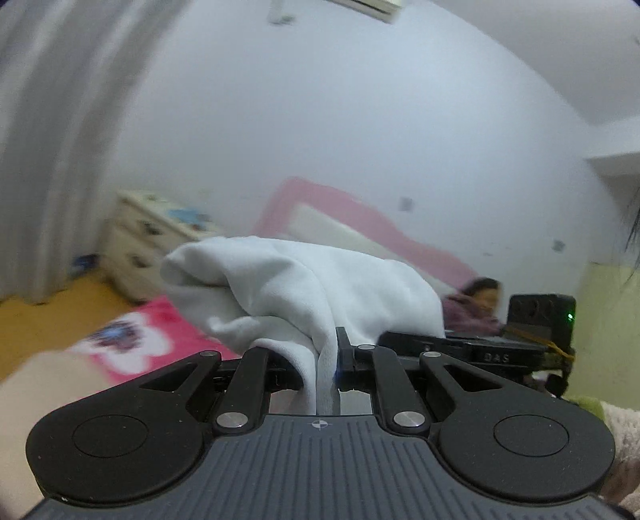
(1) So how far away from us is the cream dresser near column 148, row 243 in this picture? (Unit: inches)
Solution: Roughly 51.5in.
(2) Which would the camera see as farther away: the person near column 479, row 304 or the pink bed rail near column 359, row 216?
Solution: The pink bed rail.
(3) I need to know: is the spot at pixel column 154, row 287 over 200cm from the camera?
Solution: No.
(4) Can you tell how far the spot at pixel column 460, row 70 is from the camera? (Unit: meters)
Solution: Roughly 1.467m.
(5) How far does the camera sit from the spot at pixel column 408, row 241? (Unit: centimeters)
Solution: Roughly 164.4cm.
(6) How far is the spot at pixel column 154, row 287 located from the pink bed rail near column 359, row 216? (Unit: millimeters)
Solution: Roughly 1156mm.
